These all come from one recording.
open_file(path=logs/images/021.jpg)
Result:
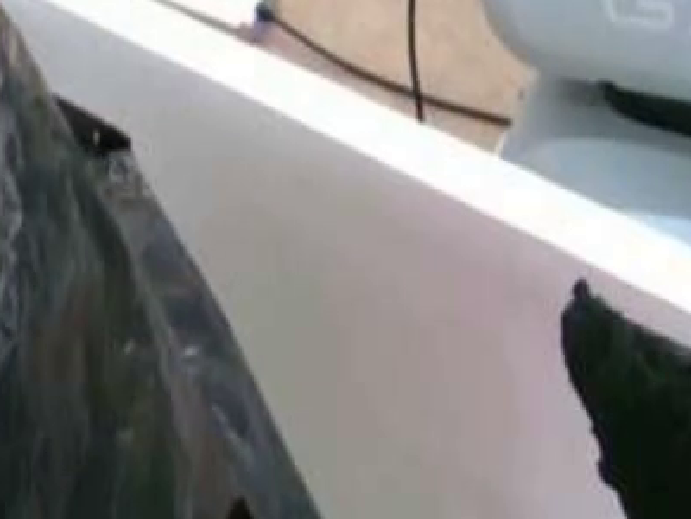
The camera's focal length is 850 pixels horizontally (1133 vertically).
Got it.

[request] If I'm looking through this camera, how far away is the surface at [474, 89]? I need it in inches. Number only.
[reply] 49.3
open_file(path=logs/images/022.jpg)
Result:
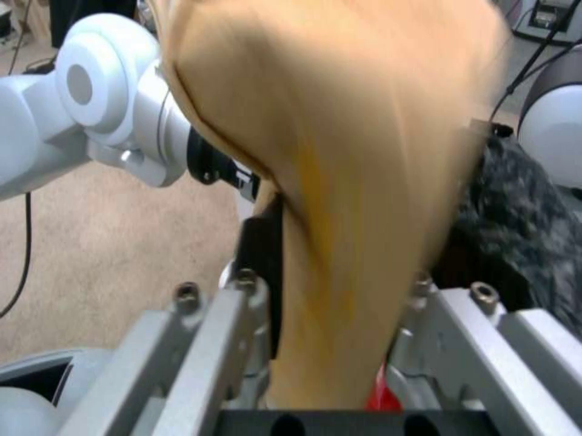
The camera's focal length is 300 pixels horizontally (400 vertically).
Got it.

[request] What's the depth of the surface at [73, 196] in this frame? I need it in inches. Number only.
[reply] 44.2
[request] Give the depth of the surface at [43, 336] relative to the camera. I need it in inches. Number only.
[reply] 30.9
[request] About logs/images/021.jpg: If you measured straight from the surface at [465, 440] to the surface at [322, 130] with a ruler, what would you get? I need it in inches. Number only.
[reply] 5.2
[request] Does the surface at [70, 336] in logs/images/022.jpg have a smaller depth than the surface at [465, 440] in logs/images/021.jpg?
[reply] No.
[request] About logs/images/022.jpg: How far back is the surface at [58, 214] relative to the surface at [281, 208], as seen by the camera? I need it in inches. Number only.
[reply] 37.7
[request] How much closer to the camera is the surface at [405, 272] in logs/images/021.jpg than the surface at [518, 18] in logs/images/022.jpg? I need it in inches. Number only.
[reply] 52.7
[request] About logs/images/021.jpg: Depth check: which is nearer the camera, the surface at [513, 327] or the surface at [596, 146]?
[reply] surface at [513, 327]
